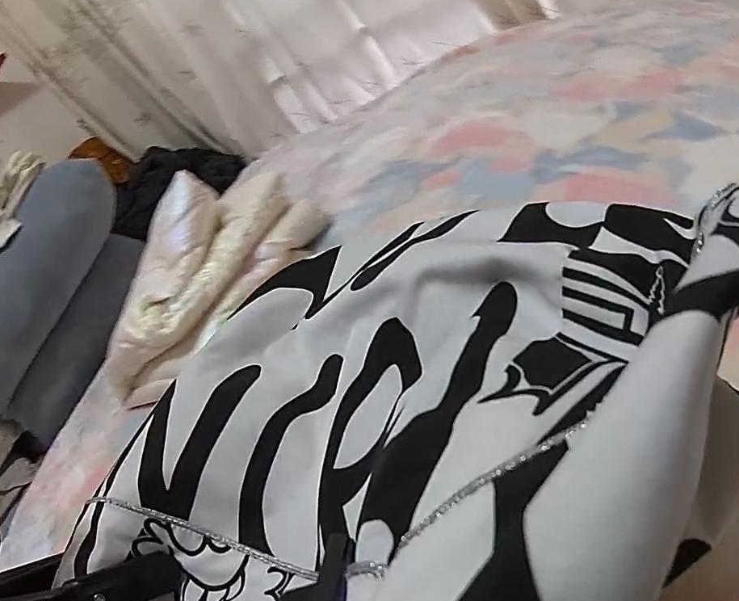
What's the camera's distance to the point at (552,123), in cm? 54.0 centimeters
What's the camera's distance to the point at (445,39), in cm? 121.6 centimeters
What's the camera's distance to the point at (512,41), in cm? 96.6 centimeters
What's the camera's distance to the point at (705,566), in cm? 14.8 centimeters
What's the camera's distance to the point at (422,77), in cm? 113.6 centimeters
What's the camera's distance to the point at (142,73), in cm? 139.6 centimeters
